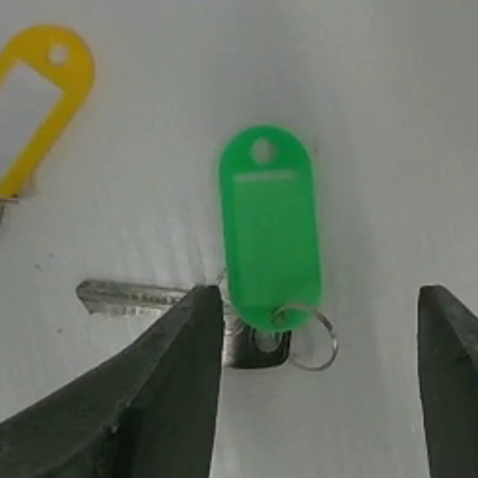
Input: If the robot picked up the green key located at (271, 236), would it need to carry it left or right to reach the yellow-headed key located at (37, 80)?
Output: left
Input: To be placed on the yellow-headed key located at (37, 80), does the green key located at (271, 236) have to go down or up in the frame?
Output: up
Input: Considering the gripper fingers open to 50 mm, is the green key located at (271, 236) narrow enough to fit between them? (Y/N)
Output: Y
